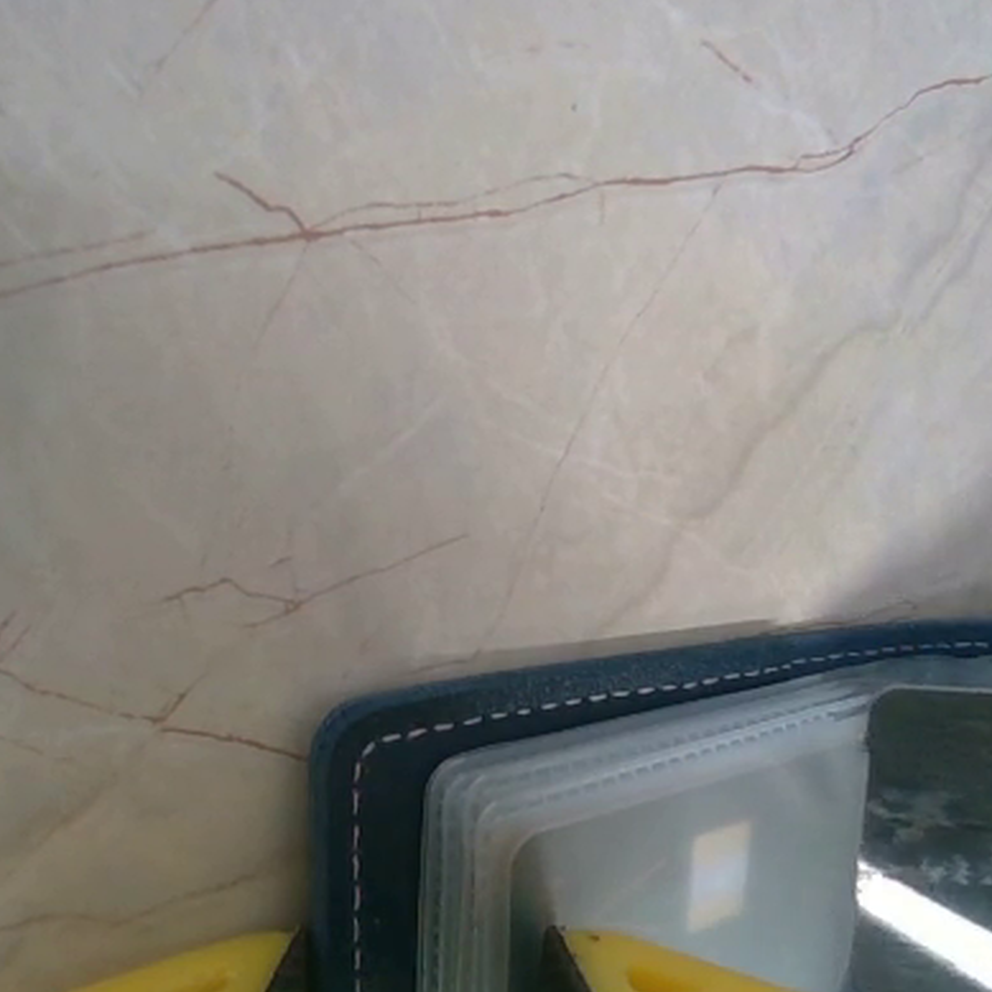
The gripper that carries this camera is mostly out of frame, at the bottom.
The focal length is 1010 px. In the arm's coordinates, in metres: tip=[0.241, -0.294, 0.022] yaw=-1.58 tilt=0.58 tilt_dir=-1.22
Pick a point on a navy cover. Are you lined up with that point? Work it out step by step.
Navy cover: at (371, 830)
Spot straight below the gripper: (427, 981)
Offset right in the image ~ -0.005 m
Offset up in the image ~ 0.017 m
Image right, in the arm's axes = (cos(yaw), sin(yaw)) = (cos(-1.58), sin(-1.58)) = (-0.009, -1.000)
Image up, in the arm's axes = (-sin(yaw), cos(yaw)) = (1.000, -0.009)
Move = offset right * image right + offset up * image up = -0.005 * (-0.009, -1.000) + 0.017 * (1.000, -0.009) = (0.017, 0.005) m
New position = tip + move = (0.241, -0.294) + (0.017, 0.005) = (0.258, -0.289) m
Distance to move = sqrt(0.017**2 + 0.005**2) = 0.018 m
Lined up (within 0.02 m)? 0.018 < 0.02, so yes
